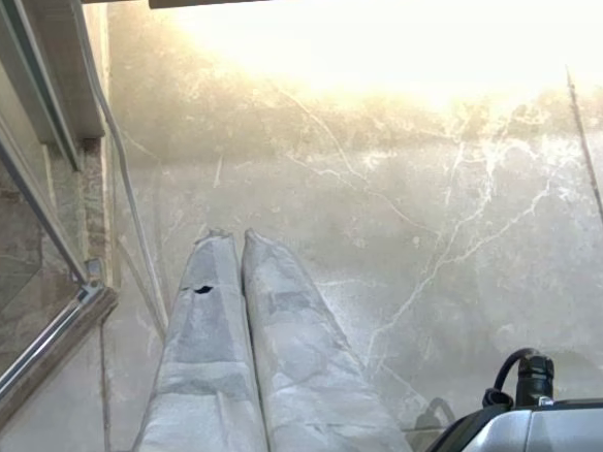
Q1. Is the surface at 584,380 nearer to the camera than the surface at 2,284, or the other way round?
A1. the surface at 2,284

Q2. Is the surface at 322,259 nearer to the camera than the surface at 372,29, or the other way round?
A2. the surface at 322,259

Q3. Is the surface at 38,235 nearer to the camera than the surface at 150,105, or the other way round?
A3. the surface at 38,235

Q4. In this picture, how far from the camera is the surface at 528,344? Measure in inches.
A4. 29.6 inches

